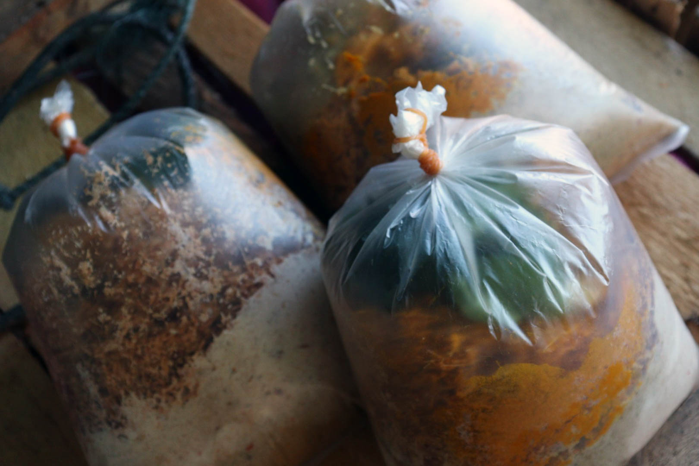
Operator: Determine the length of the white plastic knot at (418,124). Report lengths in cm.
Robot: 3.2 centimetres
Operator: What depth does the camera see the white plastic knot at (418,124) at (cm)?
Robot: 29.6 centimetres
